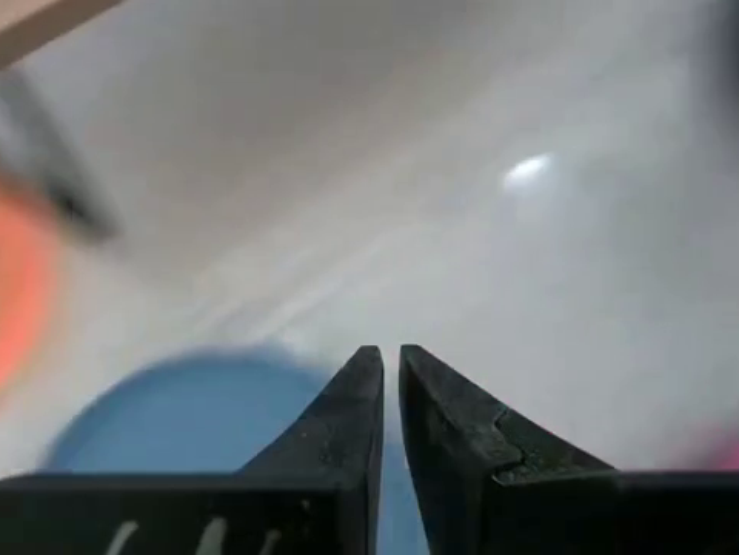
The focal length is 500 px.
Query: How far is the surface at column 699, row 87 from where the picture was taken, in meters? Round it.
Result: 0.33 m
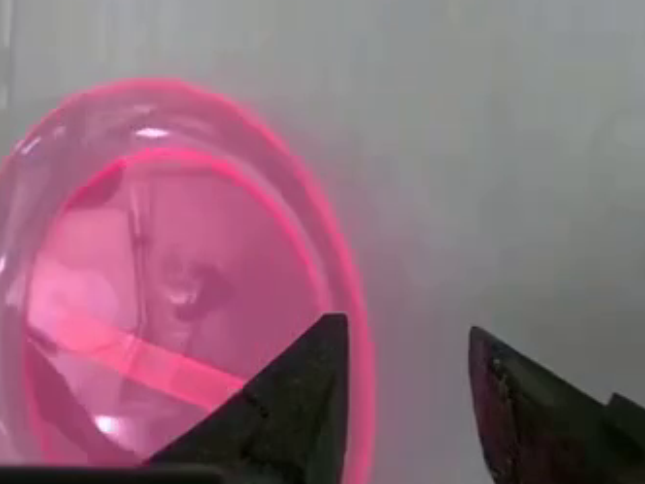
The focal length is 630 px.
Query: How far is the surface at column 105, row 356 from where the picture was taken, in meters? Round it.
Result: 0.18 m
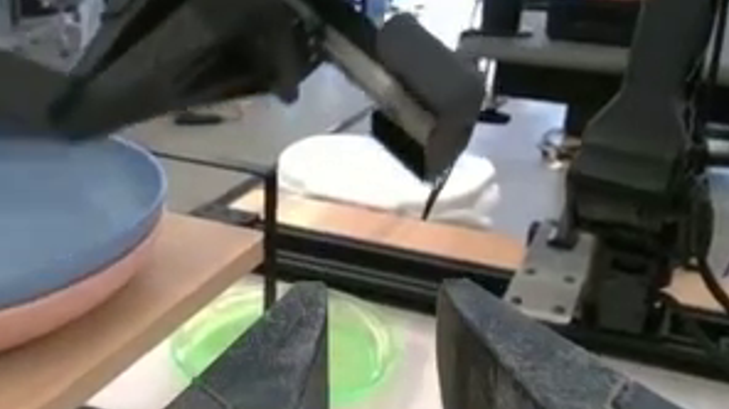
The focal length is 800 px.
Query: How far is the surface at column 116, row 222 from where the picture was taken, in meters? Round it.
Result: 0.33 m
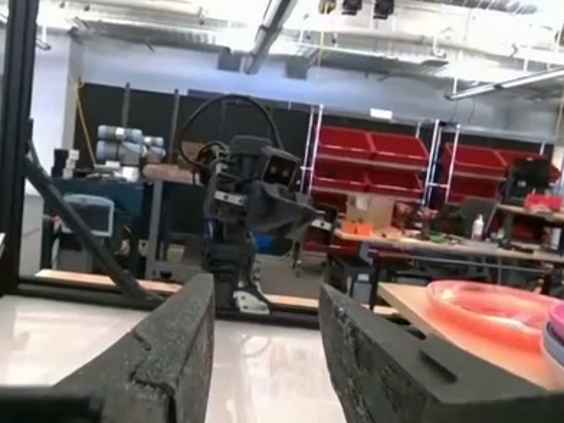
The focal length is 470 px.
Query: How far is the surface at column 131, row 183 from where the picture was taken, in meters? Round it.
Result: 2.51 m
